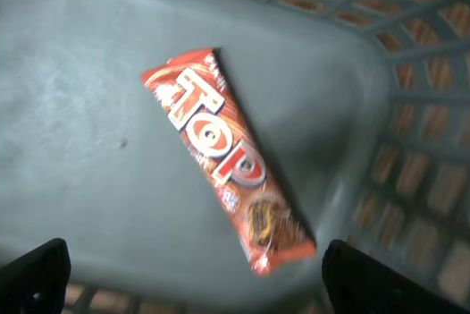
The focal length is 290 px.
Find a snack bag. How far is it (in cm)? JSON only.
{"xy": [187, 85], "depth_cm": 18.8}
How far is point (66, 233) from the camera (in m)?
0.23
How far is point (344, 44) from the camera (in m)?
0.20
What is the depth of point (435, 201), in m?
0.16
